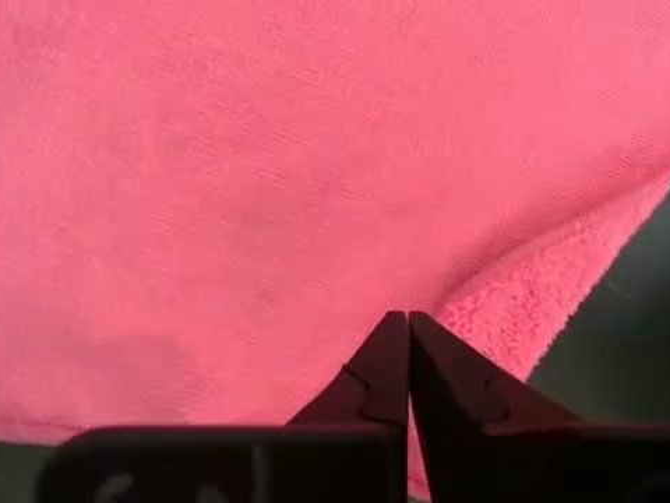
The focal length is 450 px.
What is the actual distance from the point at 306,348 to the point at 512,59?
0.112 meters

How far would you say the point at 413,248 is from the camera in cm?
14.2

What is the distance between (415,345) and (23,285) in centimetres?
10.0

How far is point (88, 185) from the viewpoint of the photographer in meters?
0.119

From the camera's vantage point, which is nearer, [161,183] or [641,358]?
[161,183]

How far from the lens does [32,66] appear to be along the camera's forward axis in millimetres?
111

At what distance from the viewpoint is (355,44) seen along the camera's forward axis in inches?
5.05

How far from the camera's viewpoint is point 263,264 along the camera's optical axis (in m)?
0.133

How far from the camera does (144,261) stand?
125 millimetres

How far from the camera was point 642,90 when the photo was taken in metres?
0.149

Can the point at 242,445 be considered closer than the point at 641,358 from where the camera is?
Yes

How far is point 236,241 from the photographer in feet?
0.426

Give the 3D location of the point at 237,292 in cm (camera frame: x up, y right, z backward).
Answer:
(-1.2, -2.8, -13.2)

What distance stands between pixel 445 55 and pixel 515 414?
4.43 inches

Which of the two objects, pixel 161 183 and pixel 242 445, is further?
pixel 161 183

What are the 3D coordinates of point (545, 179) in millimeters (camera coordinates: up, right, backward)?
(24, 70, -146)

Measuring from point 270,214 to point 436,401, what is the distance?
0.075 metres
